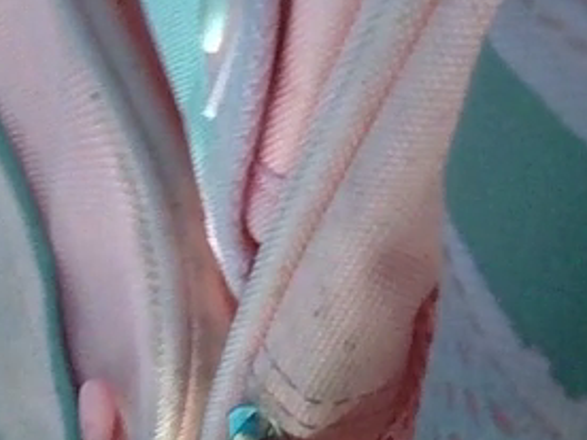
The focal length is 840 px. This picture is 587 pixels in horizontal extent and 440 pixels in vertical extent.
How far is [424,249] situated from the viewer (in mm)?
122

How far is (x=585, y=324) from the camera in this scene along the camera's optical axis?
5.0 centimetres

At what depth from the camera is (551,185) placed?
0.171ft

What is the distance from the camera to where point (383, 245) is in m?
0.123

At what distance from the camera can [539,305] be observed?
5.3 cm

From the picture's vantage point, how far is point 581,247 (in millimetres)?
51

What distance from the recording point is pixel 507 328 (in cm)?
5.5

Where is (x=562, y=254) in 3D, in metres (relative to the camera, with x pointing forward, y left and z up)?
(0.052, -0.017, -0.002)

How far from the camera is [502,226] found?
5.5 cm

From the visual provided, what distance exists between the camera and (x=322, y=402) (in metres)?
0.140
